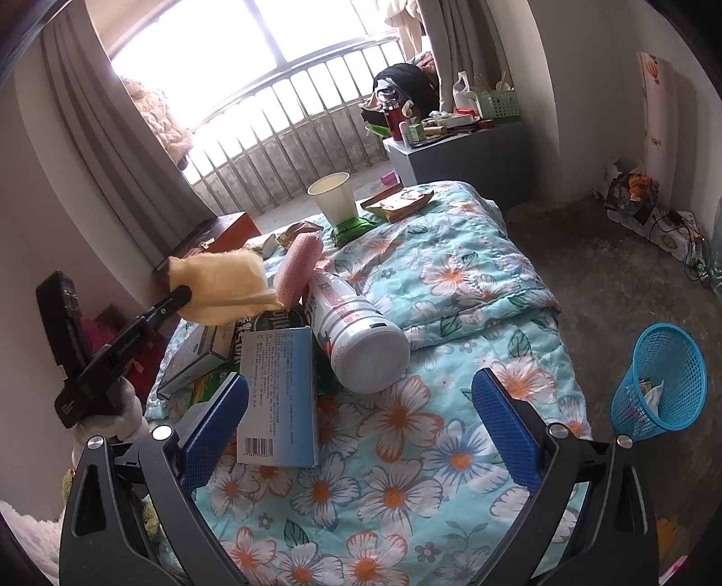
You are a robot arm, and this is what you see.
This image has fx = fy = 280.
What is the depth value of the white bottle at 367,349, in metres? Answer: roughly 0.206 m
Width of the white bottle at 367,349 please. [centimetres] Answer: roughly 5.8 cm
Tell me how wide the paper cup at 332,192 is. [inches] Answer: roughly 2.5 in
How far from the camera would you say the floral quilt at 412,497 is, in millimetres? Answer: roughly 170 mm
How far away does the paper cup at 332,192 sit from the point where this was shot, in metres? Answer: roughly 0.422 m
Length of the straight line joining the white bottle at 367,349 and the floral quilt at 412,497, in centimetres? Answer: roughly 12.5 cm
